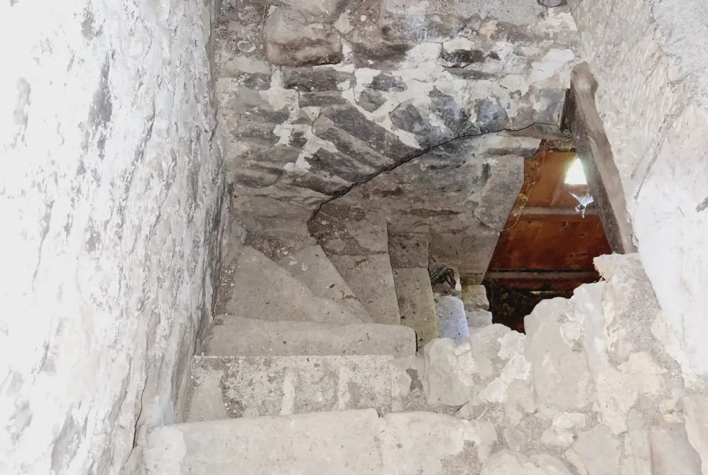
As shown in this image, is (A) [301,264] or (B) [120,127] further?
(A) [301,264]

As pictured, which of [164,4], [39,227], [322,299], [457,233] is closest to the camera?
[39,227]

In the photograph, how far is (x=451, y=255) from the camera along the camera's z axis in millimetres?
4008

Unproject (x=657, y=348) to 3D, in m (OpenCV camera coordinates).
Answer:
(0.70, 0.26, 1.20)

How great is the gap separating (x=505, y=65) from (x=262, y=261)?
1534 millimetres

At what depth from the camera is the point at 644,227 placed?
1.45 meters

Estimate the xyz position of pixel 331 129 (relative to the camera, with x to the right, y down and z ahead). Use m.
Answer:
(-0.11, -0.53, 2.52)

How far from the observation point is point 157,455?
4.78 feet

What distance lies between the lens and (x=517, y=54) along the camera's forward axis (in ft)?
7.30

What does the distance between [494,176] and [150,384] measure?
2.42m

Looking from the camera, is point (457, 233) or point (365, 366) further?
point (457, 233)

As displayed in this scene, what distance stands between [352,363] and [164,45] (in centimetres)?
119

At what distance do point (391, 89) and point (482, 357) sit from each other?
1.30m

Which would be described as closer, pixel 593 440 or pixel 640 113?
pixel 593 440

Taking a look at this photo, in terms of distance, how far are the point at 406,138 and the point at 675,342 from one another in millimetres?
1625

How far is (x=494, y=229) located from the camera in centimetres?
375

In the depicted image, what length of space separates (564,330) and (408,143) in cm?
141

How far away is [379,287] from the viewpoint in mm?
3176

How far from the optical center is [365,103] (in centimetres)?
241

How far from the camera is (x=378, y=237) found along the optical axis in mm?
3398

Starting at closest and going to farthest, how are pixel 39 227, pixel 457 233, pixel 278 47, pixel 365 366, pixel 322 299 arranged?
pixel 39 227, pixel 365 366, pixel 278 47, pixel 322 299, pixel 457 233

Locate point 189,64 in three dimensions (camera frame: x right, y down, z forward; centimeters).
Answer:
(-59, -62, 185)

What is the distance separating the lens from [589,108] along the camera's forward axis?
210 centimetres
